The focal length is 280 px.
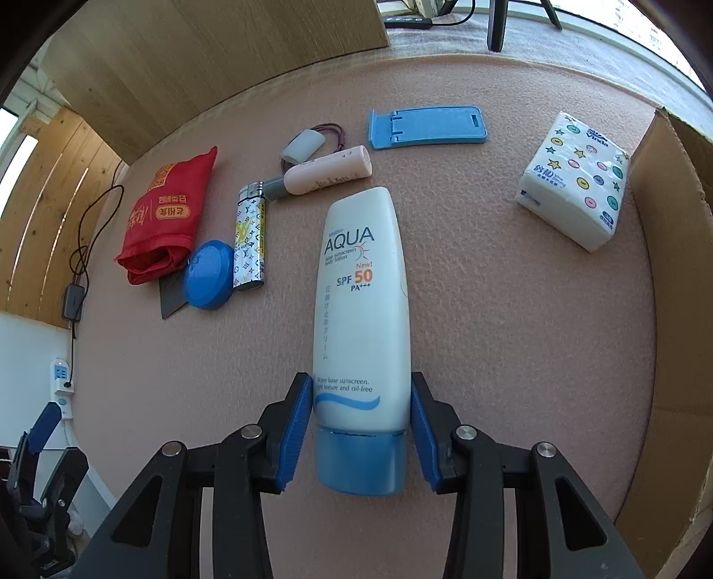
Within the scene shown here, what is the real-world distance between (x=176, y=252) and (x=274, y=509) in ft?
0.65

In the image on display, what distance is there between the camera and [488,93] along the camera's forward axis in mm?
142

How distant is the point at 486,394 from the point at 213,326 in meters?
0.17

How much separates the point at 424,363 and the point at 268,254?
11.6 centimetres

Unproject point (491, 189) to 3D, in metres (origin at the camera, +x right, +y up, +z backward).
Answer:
(0.074, 0.067, -0.129)

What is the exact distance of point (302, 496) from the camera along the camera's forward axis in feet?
0.42

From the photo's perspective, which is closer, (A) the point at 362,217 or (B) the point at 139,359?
(A) the point at 362,217

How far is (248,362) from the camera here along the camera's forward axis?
0.16 m

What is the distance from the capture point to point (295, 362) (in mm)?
146

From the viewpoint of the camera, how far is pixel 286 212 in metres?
0.17

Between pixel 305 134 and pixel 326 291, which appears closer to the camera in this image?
pixel 326 291

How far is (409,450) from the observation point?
118 millimetres

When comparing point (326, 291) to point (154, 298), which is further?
point (154, 298)

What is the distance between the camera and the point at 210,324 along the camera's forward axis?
0.17 m

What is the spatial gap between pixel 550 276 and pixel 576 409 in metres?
0.07

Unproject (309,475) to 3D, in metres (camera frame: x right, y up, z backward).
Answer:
(-0.027, -0.091, -0.130)

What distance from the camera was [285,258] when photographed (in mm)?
162

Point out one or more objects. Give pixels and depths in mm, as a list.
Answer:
- pink foam mat [513,321]: 114 mm
- blue cap [361,462]: 95 mm
